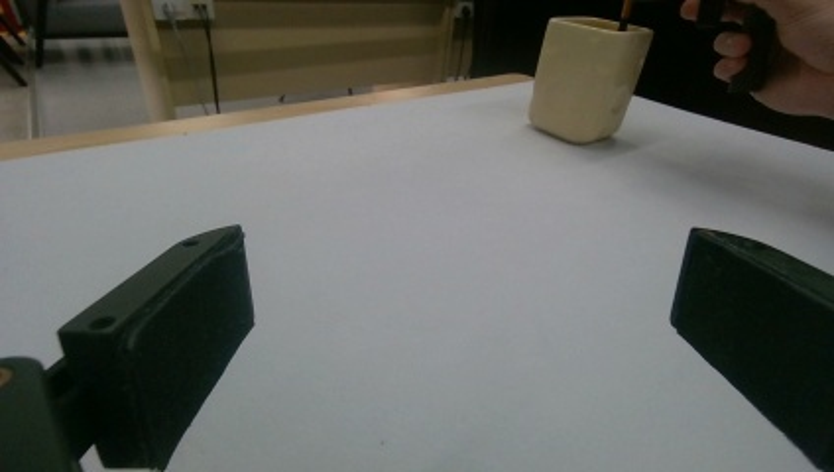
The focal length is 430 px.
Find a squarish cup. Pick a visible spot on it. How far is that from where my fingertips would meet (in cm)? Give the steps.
Where the fingertips would meet: at (455, 243), depth ≈ 11.2 cm
Squarish cup: at (589, 81), depth ≈ 40.9 cm
Forward = object depth − fingertip depth = 40.9 − 11.2 = 29.7 cm
Right of the fingertips ≈ 15.6 cm
Down from the fingertips ≈ -15.1 cm
Distance = √(forward² + right² + down²) = √(29.7² + 15.6² + (-15.1)²) = 36.8 cm
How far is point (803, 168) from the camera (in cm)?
44.7
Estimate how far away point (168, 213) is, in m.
0.280
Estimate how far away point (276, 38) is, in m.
1.498
